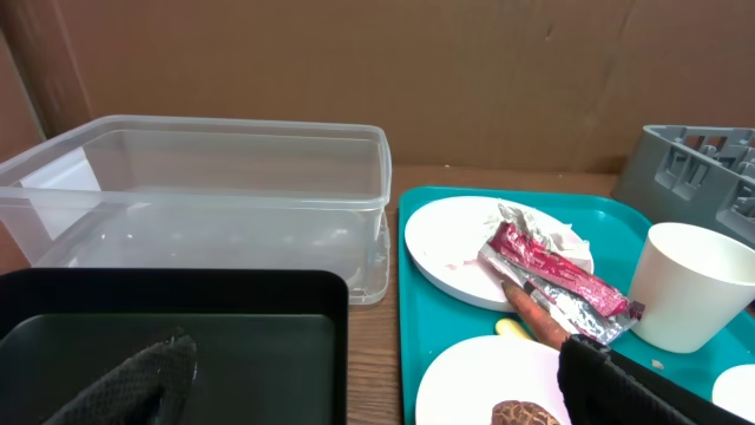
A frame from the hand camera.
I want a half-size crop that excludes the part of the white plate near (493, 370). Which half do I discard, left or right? right
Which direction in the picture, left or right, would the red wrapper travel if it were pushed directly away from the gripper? right
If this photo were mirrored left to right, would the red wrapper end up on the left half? yes
